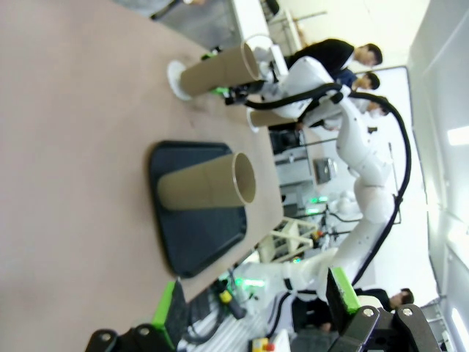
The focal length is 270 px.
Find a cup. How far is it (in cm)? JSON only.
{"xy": [220, 182], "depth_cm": 38.9}
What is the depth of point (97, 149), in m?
0.351
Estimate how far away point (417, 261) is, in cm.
345.2
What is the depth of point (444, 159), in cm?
292.0
